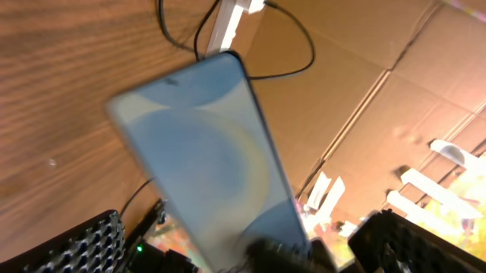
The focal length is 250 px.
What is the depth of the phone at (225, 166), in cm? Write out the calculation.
True size ≈ 7.4 cm
Edge pixels: (162, 193), (274, 146)
Size in pixels = √((274 - 162)² + (193 - 146)²) = 121 px
Distance from the camera = focal length · true size / size in pixels = 250 · 7.4 / 121 = 15.3 cm
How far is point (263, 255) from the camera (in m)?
0.177
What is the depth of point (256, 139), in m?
0.149
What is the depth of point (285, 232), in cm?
17.8
